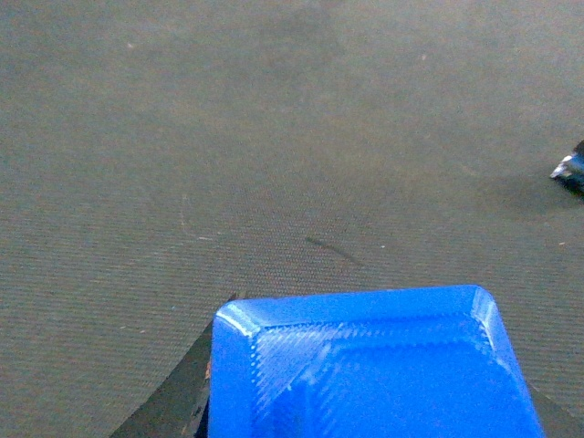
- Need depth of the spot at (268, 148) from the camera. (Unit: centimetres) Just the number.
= 27.8
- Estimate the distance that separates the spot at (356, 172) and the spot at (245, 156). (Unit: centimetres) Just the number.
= 8.2
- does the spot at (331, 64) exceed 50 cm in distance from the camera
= no
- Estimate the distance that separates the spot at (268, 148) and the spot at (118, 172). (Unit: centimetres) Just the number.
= 10.7
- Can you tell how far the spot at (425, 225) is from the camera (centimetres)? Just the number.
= 23.5
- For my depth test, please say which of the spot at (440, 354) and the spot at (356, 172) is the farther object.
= spot at (356, 172)
